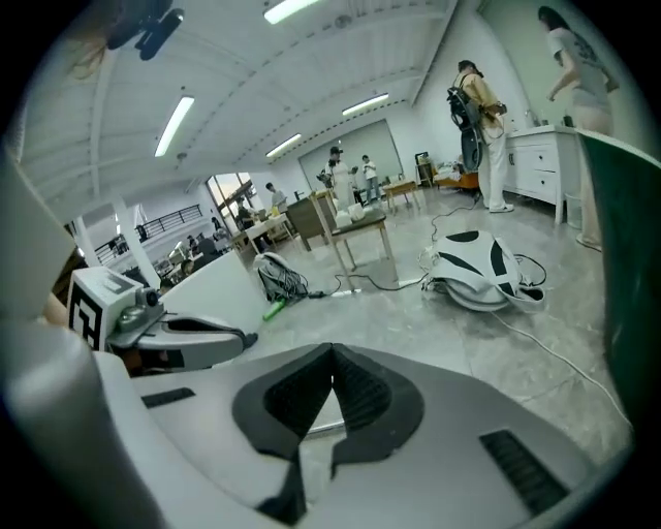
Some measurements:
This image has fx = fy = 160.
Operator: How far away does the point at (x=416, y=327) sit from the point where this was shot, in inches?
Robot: Depth: 24.5in.
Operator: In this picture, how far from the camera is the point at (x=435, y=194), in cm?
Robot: 280.8cm, roughly.
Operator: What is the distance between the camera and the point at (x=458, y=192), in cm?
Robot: Close to 235.5cm.
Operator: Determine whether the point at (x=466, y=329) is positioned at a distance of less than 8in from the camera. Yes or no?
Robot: no
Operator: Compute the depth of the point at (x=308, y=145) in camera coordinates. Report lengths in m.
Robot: Roughly 4.086m from the viewpoint.
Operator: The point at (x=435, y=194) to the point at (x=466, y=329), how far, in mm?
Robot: It's about 3347mm.
